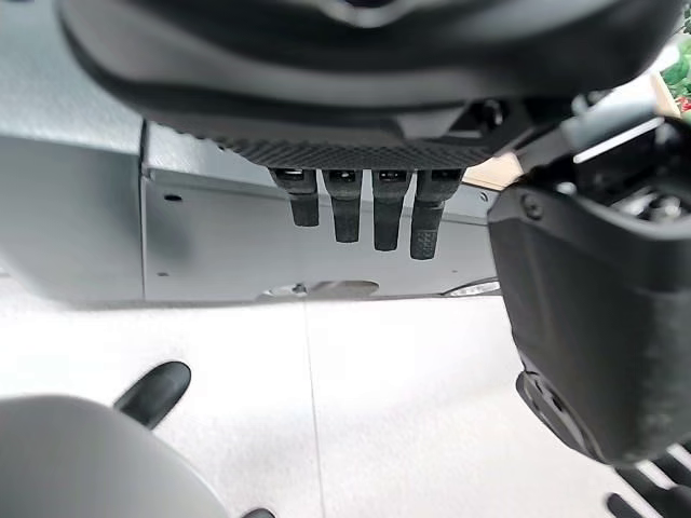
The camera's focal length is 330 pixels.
### Along the viewing direction, how far away is pixel [257, 500]?
Somewhere near 504 mm.

### Along the viewing direction, how far away is pixel [275, 397]?
Somewhere near 559 mm.

### Along the viewing direction, how far away is pixel [567, 414]?
Somewhere near 122 mm.

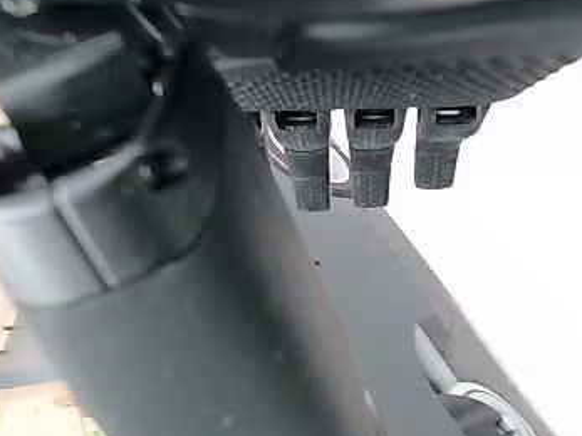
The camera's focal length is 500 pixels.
### Along the viewing direction, how far away is pixel [539, 2]?
Somewhere near 53 mm.

### Along the viewing direction, how far away is pixel [239, 374]?
Somewhere near 64 mm.

### Along the viewing direction, how far away is pixel [62, 426]?
Somewhere near 365 mm.

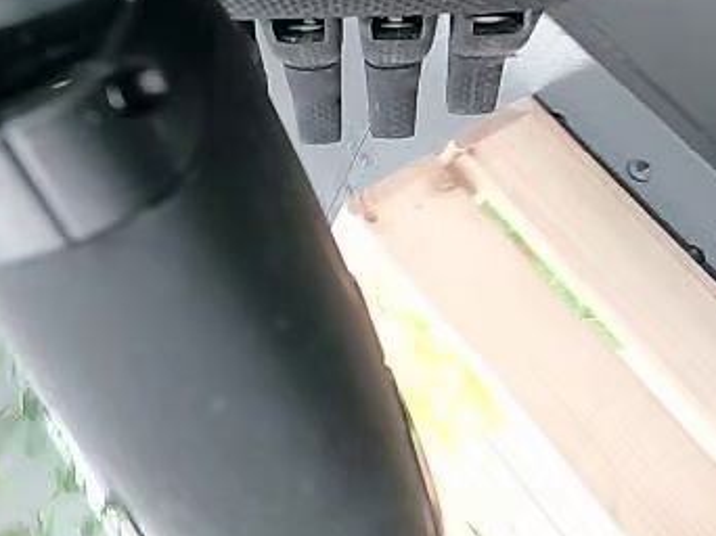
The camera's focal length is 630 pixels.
### Along the viewing direction, how far away is pixel [694, 141]?
Somewhere near 303 mm.

### Along the viewing direction, how far away is pixel [622, 222]?
Somewhere near 317 mm.

### Along the viewing direction, how far away is pixel [289, 241]?
Somewhere near 64 mm.

